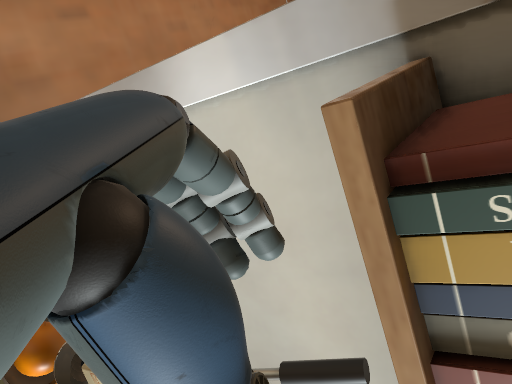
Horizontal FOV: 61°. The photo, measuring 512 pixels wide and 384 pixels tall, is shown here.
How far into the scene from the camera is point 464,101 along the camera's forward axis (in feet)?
1.431

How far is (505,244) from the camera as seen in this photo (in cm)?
27.7

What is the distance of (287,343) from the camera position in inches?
28.18

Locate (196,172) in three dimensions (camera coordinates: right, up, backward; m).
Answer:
(-0.031, 0.010, -0.224)

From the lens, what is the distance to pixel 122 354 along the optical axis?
0.114m

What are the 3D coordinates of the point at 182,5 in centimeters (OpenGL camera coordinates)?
(-40.2, 102.1, -238.2)

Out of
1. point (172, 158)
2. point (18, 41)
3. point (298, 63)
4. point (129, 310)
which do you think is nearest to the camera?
point (129, 310)

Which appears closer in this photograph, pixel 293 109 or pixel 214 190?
pixel 214 190

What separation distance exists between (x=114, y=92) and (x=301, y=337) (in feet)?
1.988

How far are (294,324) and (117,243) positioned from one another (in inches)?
24.43

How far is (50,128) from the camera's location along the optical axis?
115mm

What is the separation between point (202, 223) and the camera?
0.292 metres

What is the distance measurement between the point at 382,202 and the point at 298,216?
30.8 centimetres

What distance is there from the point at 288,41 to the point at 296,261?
1.011ft

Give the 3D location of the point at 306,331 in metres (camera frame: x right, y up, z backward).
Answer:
(0.079, -0.218, -0.681)

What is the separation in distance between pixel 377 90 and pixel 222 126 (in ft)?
1.104

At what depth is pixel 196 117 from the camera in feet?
2.113

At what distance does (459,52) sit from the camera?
0.423 m

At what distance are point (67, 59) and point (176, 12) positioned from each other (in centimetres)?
75.7

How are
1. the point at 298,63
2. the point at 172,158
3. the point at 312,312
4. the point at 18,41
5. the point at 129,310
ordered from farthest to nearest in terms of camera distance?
the point at 18,41, the point at 312,312, the point at 298,63, the point at 172,158, the point at 129,310

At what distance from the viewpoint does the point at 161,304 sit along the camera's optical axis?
114mm

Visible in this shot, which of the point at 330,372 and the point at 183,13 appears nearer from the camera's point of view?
the point at 330,372
